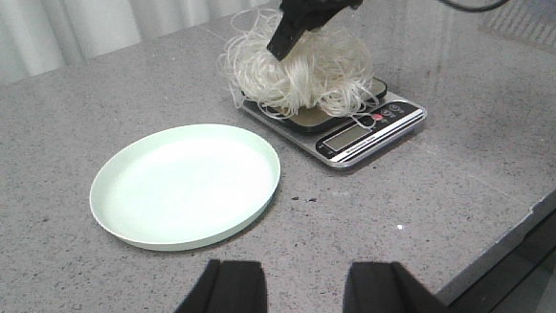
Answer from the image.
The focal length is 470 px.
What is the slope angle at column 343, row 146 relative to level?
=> Roughly 4 degrees.
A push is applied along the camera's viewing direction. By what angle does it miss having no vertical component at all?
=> Roughly 36 degrees.
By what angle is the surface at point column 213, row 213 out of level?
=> Roughly 2 degrees.
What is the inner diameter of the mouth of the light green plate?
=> Roughly 17.4cm.
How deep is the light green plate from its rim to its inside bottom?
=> Roughly 1.6cm.
